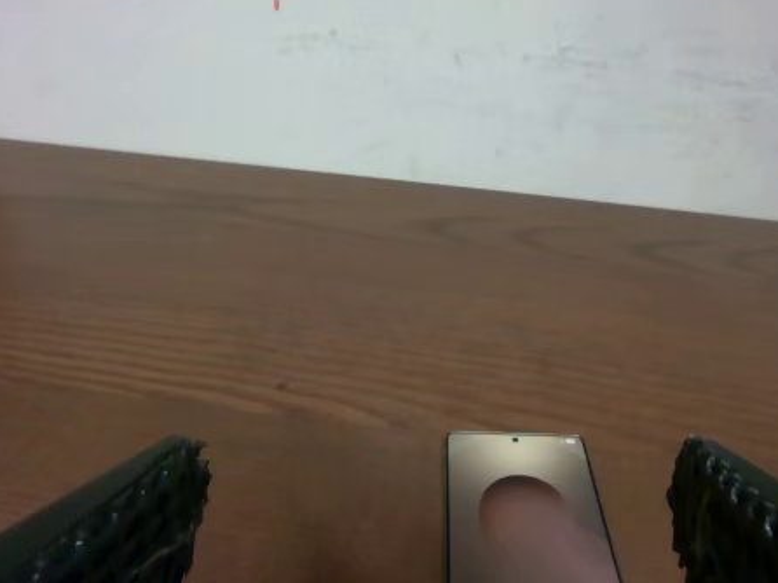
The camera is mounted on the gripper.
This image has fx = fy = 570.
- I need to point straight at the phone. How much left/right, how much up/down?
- 0.041 m to the right; 0.158 m down
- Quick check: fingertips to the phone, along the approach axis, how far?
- 0.121 m
